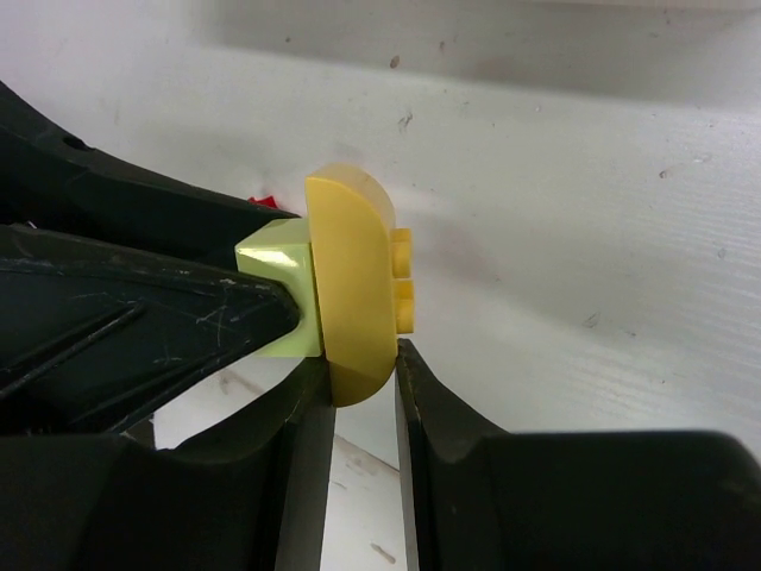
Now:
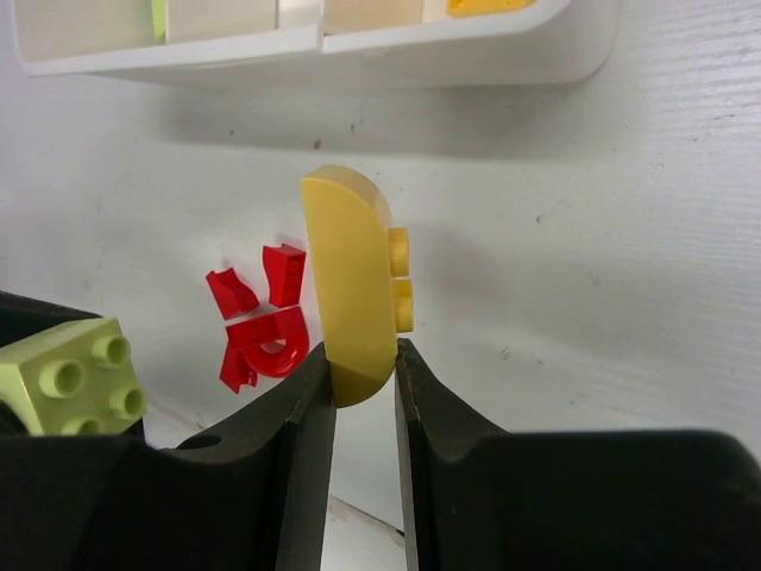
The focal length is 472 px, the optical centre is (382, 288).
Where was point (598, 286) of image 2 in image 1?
[722, 257]
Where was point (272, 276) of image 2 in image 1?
hidden
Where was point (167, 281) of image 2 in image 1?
hidden
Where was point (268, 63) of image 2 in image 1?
out of view
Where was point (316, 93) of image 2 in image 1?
[402, 0]
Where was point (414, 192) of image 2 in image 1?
[509, 129]
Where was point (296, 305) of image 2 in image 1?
hidden
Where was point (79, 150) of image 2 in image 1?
[97, 46]
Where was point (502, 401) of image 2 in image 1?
[578, 371]
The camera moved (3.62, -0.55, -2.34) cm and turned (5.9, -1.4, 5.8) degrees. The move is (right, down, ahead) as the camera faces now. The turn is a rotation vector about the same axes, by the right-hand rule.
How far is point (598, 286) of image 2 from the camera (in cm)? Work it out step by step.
Match in image 1: (722, 257)
Lens distortion: small
With the camera's turn undone = (722, 257) rotated by (-5.9, 1.4, -5.8) degrees = (735, 270)
Shift in x = 735 − 598 = 137 px
Pixels from centre = 735 − 382 = 353 px
Depth = (focal length × move right − pixels from centre × move ahead) ÷ shift = (472 × 3.62 − 353 × (-2.34)) ÷ 137 = (1708.64 − (-826.02)) ÷ 137 = 2534.66 ÷ 137 = 18.5 cm
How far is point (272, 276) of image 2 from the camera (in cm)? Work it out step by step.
Match in image 1: hidden, so can't triangulate
Estimated depth ≈ 26.3 cm
